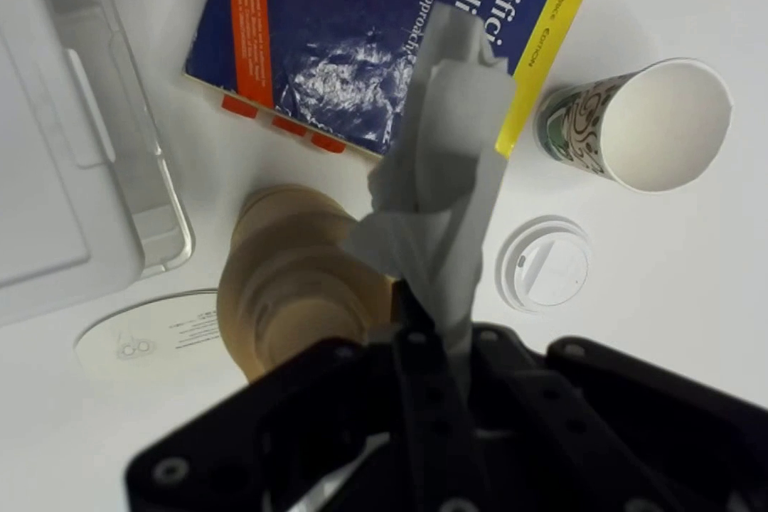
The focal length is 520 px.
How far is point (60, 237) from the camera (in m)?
0.290
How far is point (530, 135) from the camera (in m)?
0.434
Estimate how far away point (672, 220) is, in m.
0.472
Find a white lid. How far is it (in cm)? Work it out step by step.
Position in the image: (544, 262)
Endpoints: (496, 279), (589, 248)
Size in pixels = √((589 - 496)² + (279 - 248)²) = 98 px
True size ≈ 8.3 cm
Depth = focal length · true size / size in pixels = 520 · 8.3 / 98 = 44.0 cm
